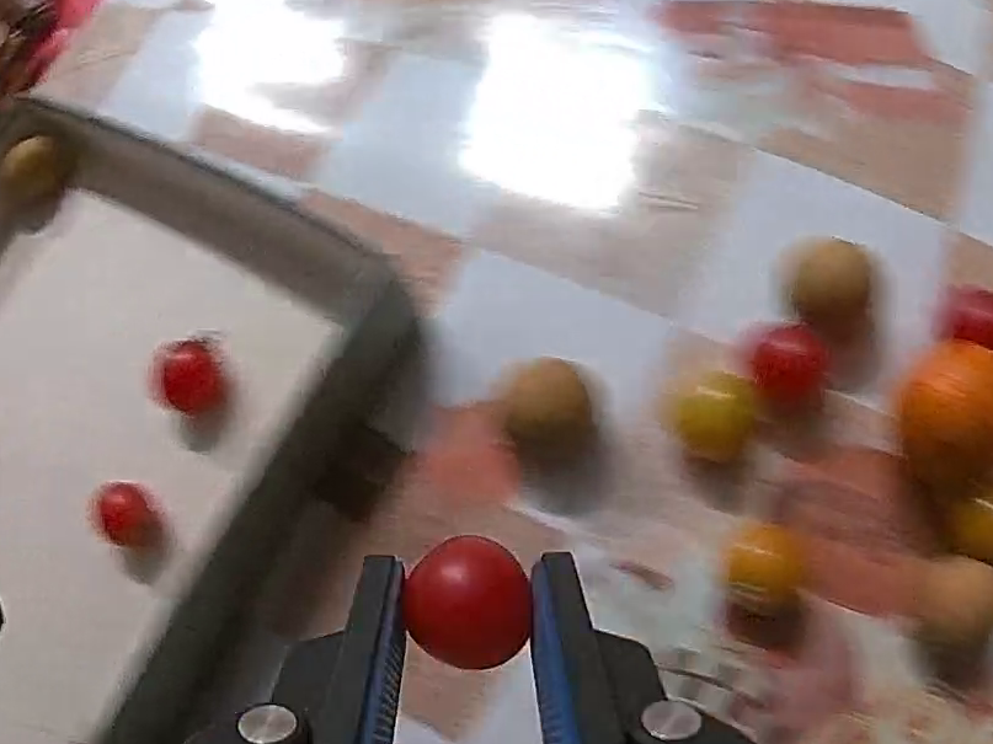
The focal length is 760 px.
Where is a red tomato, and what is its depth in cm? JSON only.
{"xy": [464, 603], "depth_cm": 11.1}
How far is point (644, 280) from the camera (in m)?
0.206
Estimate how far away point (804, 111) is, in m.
0.207
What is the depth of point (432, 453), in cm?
20.8
